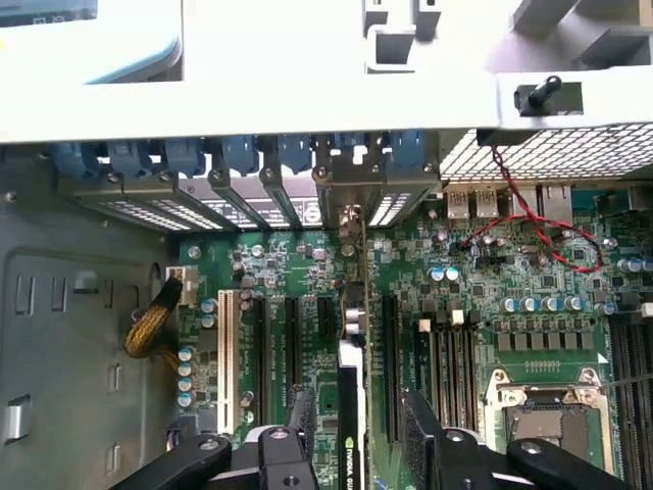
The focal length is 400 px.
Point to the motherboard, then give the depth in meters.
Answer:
[305,275], 0.261 meters

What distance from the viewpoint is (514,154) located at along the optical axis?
0.184m

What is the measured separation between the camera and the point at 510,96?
11.5 cm

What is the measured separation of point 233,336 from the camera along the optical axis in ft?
0.809

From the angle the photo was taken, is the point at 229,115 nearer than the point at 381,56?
Yes

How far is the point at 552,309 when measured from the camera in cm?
24.8

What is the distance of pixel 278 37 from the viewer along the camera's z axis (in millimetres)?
298

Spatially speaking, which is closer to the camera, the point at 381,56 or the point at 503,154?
the point at 503,154

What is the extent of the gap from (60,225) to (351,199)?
0.120m

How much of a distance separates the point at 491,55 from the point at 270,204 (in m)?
0.212

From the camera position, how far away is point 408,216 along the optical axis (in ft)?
0.862

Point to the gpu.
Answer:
[351, 407]

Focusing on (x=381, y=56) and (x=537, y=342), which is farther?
(x=381, y=56)

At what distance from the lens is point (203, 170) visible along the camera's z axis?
15.2 cm

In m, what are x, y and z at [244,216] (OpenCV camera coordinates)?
(-0.044, -0.018, 0.220)

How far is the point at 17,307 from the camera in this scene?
13.8 centimetres

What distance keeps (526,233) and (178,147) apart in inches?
8.66

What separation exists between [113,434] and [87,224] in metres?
0.104

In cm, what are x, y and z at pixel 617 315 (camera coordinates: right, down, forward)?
(18.6, 4.2, 25.3)
